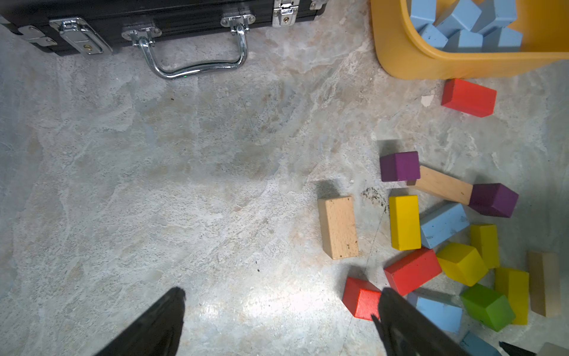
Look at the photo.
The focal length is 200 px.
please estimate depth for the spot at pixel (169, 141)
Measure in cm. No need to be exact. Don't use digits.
Twenty-two centimetres.

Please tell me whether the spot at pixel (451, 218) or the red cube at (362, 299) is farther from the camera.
The spot at pixel (451, 218).

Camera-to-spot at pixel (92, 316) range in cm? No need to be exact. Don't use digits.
Twenty-one centimetres.

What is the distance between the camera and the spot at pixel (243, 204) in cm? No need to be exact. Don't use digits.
Twenty-three centimetres.

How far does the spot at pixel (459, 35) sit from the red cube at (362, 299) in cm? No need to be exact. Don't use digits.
Thirty centimetres.

